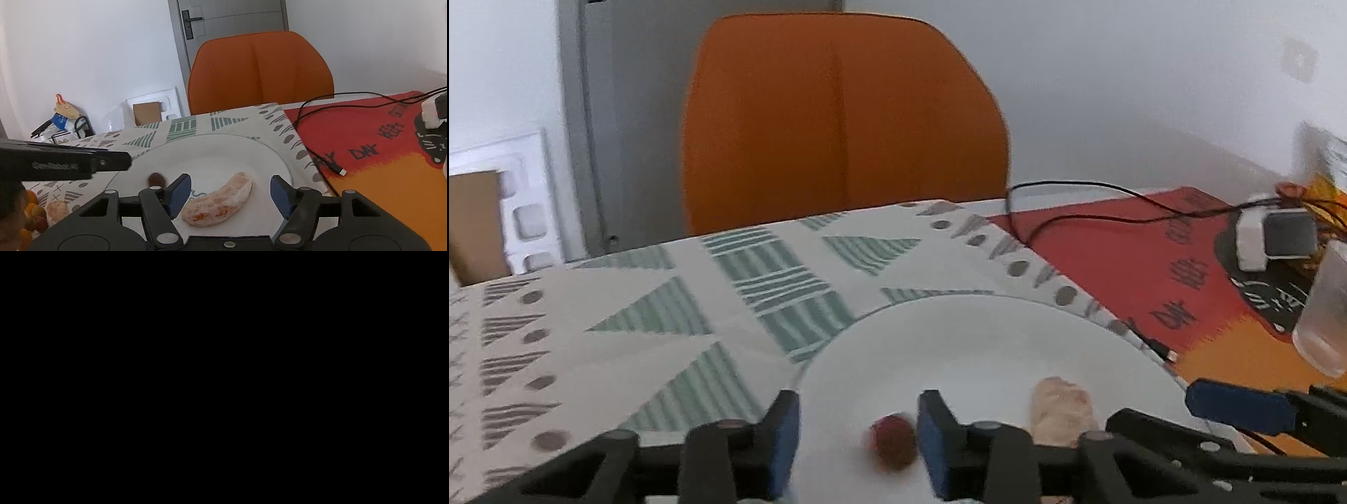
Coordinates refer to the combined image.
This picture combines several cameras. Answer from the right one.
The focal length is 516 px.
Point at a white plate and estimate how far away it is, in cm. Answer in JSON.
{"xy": [956, 331], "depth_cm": 28.3}
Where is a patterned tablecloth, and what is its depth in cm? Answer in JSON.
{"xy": [520, 343], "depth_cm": 27.1}
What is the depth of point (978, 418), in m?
0.257
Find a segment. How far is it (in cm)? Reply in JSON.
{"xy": [1060, 407], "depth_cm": 24.8}
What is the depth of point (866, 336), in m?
0.261
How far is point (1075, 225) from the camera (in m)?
0.497
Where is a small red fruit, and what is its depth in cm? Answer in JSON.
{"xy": [892, 441], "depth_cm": 21.8}
